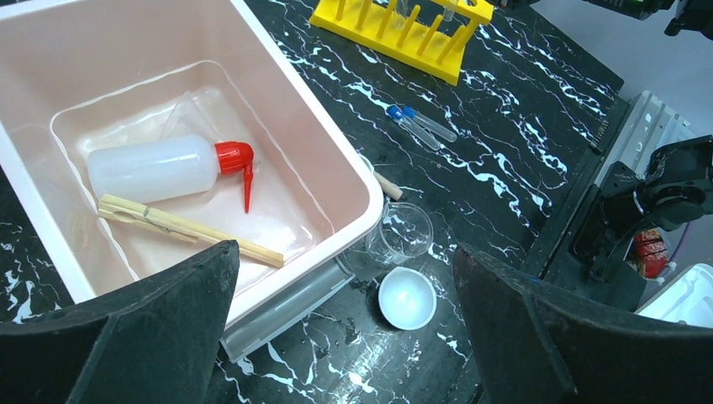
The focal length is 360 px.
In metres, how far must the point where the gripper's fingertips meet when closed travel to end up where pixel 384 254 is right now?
0.280

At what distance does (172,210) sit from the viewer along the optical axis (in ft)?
1.246

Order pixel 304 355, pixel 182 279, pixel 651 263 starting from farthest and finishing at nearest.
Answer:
pixel 651 263
pixel 304 355
pixel 182 279

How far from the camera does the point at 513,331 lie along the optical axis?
9.6 centimetres

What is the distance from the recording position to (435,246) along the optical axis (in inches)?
17.53

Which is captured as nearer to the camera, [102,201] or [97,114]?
[102,201]

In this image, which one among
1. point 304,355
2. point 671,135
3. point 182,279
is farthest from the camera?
point 671,135

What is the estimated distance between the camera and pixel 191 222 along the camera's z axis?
13.77 inches

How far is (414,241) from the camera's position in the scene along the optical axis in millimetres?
441

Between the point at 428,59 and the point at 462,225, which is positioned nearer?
the point at 462,225

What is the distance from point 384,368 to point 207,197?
0.263 m

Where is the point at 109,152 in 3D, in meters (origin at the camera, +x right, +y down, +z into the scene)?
(-0.226, -0.049, 0.338)

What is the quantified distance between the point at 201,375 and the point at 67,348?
0.200 ft

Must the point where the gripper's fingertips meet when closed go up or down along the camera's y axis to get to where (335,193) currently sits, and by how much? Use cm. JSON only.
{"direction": "up", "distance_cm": 2.9}

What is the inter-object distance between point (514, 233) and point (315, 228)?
0.876ft

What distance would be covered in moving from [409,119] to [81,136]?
386 mm

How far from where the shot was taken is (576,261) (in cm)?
48.9

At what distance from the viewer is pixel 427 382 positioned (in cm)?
38.5

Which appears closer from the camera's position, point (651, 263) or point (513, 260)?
point (513, 260)

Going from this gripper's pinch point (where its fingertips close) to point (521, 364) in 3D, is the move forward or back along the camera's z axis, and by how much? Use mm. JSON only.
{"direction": "back", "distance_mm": 58}

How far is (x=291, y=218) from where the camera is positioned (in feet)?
1.346

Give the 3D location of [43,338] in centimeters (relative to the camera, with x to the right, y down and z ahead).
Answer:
(-4.8, 2.1, 5.6)

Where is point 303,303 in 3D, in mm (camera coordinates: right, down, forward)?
(-33, 70, 260)

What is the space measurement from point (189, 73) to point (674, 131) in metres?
0.787

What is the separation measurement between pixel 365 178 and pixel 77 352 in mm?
238

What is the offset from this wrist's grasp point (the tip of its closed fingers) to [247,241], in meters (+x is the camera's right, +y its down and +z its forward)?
(-0.102, 0.019, 0.221)

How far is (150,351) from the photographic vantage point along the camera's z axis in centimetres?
8.5
